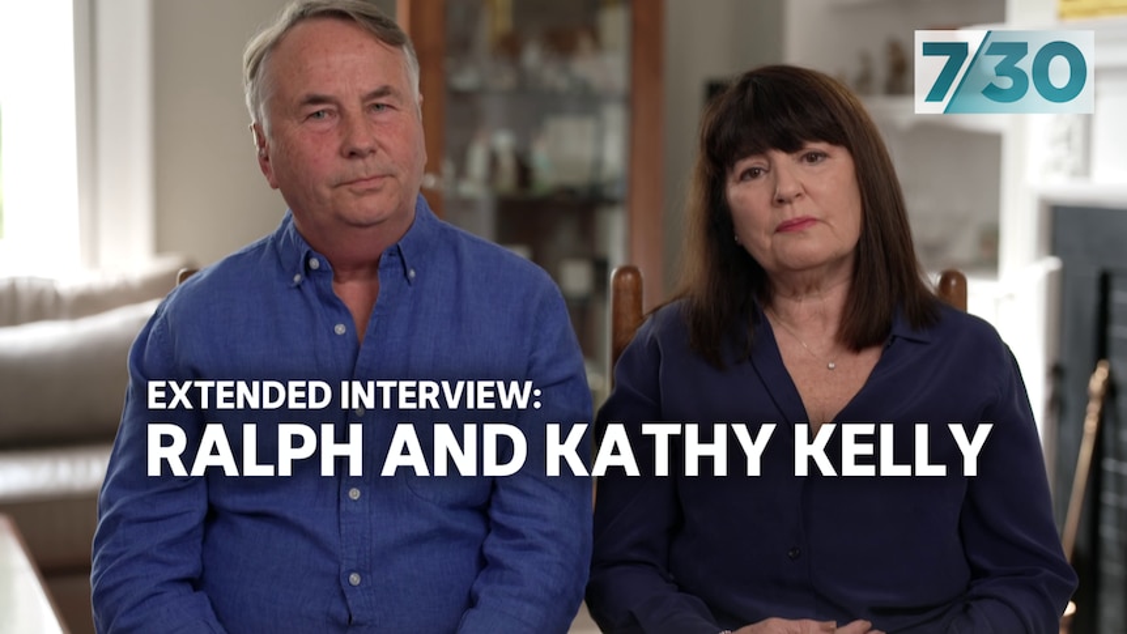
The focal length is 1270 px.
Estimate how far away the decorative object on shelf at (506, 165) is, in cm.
383.6
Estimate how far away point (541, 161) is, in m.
3.88
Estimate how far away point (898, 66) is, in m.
3.49
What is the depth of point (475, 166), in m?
3.77
